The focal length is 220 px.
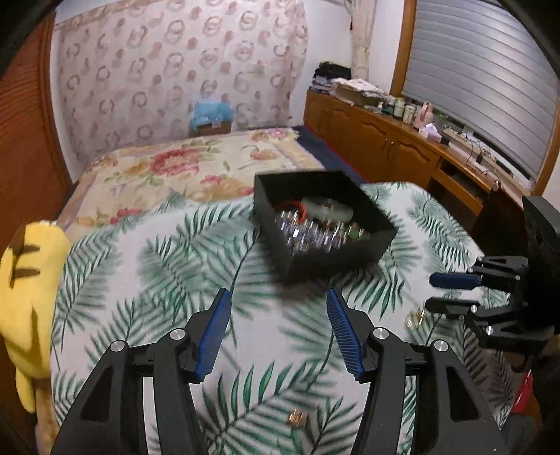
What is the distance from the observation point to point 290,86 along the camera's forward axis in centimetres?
174.9

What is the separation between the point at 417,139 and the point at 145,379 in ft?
5.091

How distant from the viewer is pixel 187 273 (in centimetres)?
21.0

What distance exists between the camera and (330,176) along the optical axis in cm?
28.2

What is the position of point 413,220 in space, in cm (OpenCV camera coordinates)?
(22.9, -3.1, 32.0)

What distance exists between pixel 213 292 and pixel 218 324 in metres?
0.110

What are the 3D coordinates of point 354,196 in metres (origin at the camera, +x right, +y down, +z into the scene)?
(0.098, -0.056, 0.270)

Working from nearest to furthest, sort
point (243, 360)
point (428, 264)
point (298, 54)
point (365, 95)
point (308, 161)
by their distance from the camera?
point (243, 360) < point (428, 264) < point (308, 161) < point (365, 95) < point (298, 54)

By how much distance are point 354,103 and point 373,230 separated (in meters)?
1.700

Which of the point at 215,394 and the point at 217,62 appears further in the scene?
the point at 217,62

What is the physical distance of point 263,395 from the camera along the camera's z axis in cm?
13.9

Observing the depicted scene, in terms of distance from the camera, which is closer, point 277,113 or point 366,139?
point 366,139

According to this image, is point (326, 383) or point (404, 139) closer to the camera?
point (326, 383)

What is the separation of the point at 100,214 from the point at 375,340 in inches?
35.61

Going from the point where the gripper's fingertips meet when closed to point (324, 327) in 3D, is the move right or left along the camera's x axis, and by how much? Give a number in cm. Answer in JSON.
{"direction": "right", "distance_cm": 4.2}

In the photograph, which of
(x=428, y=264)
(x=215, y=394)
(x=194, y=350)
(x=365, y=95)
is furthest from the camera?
(x=365, y=95)

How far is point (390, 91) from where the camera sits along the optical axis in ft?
4.703

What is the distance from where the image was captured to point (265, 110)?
1.837 metres

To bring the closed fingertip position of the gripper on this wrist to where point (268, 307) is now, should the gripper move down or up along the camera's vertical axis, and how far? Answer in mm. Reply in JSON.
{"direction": "down", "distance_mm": 31}

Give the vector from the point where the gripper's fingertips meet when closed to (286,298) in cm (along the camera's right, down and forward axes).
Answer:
(0.6, 2.4, 7.4)

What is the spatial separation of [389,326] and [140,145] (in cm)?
215.3

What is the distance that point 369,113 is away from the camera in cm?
132.4

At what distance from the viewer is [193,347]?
7.2 centimetres

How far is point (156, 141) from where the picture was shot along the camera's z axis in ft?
5.213

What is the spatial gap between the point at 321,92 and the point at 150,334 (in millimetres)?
2274

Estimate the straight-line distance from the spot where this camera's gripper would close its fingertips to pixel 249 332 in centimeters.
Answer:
7.3

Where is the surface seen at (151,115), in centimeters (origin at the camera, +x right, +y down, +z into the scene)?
(-112.4, -107.1, 141.0)
